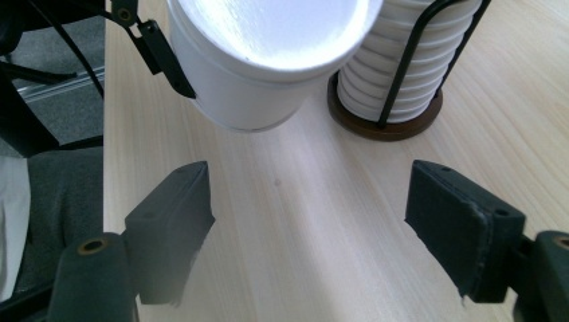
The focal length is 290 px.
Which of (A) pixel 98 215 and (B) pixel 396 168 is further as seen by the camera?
(A) pixel 98 215

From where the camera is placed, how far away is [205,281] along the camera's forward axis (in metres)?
0.220

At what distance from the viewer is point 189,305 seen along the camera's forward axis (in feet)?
0.698

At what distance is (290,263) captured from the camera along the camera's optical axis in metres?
0.222

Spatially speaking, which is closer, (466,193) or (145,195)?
(466,193)

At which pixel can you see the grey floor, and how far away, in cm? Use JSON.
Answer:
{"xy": [61, 101], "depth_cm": 121.4}

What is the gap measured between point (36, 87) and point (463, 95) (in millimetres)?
1601

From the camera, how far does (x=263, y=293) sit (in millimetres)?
214

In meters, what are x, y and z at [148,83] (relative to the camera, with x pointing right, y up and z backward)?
(-0.152, 0.086, -0.325)

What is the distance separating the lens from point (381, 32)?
190mm

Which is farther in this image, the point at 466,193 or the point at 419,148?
the point at 419,148

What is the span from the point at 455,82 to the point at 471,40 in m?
0.068

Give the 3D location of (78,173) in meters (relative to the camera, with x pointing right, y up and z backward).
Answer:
(-0.253, -0.016, -0.357)

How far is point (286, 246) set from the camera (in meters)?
0.228

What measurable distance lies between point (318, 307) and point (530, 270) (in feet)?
0.552

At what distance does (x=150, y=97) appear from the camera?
1.030ft

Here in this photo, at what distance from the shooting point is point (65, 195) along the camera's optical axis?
343 mm

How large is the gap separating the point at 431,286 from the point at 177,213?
204mm
